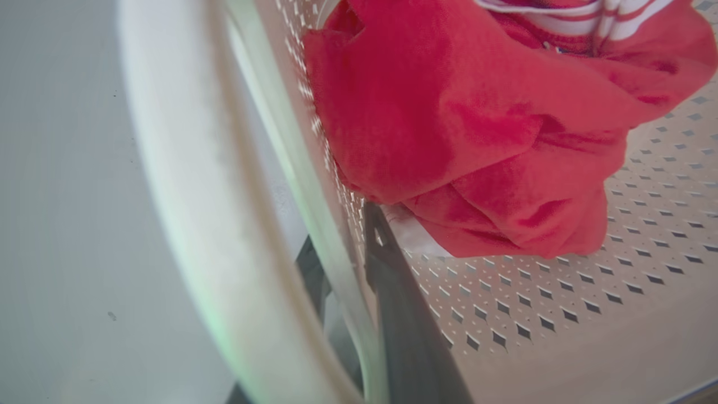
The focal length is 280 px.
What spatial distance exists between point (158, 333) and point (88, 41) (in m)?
0.355

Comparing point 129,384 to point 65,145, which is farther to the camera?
point 129,384

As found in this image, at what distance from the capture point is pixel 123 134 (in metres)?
0.296

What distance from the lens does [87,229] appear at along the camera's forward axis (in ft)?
1.055

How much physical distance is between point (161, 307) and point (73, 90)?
0.894ft

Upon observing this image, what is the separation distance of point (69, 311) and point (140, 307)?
0.323 ft

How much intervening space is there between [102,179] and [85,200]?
0.119ft

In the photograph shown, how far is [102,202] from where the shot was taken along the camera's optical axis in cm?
31.5

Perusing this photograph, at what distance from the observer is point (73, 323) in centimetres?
34.7

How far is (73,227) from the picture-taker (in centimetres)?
31.9

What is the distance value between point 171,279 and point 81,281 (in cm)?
11.6

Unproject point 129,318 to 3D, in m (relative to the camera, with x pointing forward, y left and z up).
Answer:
(0.350, 0.301, -0.168)

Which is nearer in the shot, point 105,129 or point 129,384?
point 105,129

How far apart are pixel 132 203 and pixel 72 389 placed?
0.315 meters

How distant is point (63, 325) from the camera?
1.137 ft

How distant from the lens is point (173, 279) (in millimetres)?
345

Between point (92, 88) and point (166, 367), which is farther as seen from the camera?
point (166, 367)

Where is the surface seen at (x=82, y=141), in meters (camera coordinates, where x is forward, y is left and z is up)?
(0.295, 0.308, 0.056)

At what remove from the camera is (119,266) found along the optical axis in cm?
33.6

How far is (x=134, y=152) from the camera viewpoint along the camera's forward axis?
303 mm

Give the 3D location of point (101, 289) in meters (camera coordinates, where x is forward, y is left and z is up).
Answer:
(0.339, 0.330, -0.125)
